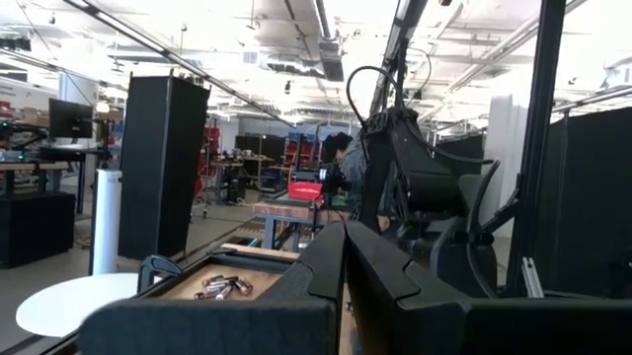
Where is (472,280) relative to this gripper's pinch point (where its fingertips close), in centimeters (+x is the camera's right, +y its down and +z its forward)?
(12.8, 7.1, 17.3)

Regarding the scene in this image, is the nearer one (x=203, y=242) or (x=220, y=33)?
(x=203, y=242)

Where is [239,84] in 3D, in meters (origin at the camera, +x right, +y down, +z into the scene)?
(-1.330, -1.622, 5.407)

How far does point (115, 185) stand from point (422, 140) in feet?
7.818

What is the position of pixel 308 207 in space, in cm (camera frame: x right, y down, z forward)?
(-5.3, 15.5, 179.3)

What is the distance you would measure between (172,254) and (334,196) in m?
2.054

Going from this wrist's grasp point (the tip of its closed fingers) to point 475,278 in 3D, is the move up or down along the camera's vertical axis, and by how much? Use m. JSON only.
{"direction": "down", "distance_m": 0.069}

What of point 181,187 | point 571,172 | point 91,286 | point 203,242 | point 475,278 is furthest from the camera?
point 203,242

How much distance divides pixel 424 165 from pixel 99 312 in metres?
0.395

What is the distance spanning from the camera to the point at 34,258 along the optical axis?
271.4 cm

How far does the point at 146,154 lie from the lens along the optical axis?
9.532 feet

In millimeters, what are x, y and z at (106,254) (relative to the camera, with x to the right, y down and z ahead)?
(-1490, 528, 2227)

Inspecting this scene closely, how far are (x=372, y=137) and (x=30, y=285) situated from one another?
2.879 metres

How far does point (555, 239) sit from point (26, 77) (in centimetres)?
694.1

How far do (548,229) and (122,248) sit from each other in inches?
148.70

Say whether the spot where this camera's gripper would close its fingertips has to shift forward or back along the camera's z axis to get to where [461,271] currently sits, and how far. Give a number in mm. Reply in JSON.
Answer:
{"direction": "forward", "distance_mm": 173}

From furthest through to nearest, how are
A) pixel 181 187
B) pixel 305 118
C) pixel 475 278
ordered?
pixel 305 118 > pixel 181 187 > pixel 475 278

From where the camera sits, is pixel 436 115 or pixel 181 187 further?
pixel 436 115

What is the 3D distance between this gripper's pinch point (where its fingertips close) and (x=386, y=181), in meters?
0.576

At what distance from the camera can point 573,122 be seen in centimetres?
266.2

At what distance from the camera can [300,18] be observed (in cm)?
412.6

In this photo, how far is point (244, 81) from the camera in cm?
538.6

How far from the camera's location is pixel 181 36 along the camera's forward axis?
4.779 metres

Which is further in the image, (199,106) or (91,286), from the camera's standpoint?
(199,106)

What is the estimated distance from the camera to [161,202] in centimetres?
289.1

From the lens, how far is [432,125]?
5103 mm

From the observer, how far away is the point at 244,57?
4980mm
